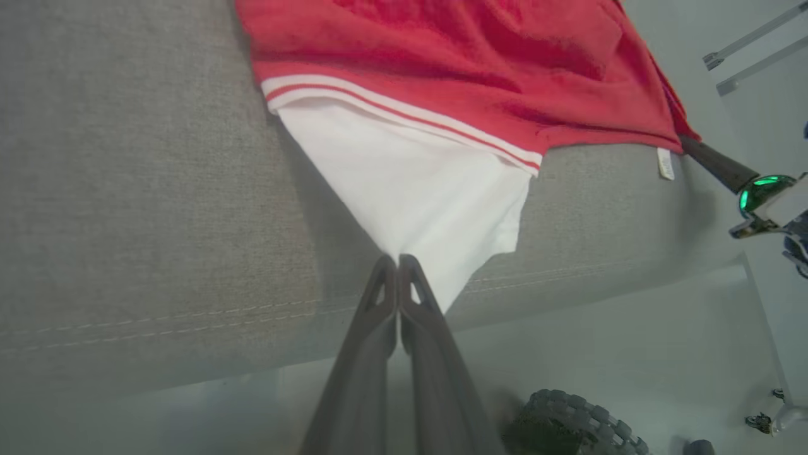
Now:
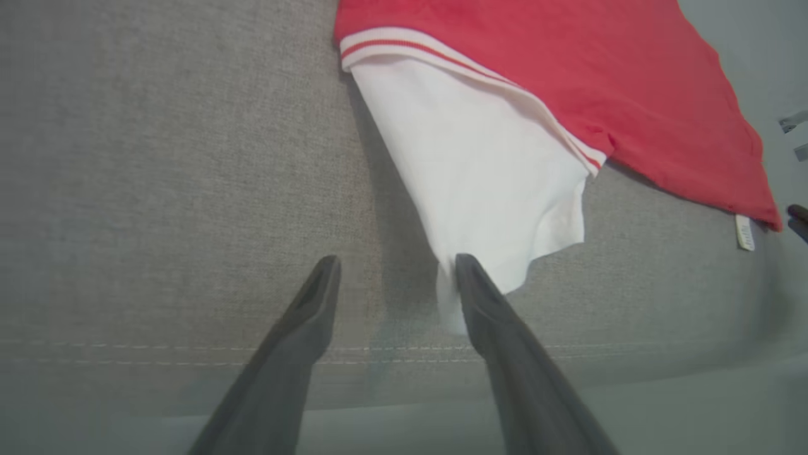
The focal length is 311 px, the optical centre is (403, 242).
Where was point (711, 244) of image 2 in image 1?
[634, 176]
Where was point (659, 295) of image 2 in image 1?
[588, 225]
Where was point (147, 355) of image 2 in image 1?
[132, 328]
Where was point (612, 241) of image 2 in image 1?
[543, 182]
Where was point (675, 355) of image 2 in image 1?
[606, 275]
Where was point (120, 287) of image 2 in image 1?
[95, 271]
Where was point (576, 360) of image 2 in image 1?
[518, 287]
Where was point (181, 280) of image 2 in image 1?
[151, 257]
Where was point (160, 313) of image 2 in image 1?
[136, 289]
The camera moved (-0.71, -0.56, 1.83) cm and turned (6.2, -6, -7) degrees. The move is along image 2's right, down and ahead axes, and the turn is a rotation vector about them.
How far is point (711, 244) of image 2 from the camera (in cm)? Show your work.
In image 1: (634, 176)
Lens distortion: too large to triangulate
Depth by eye ≈ 25.9 cm
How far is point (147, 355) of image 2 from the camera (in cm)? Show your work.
In image 1: (132, 328)
Lens distortion: too large to triangulate
Depth by eye ≈ 10.5 cm
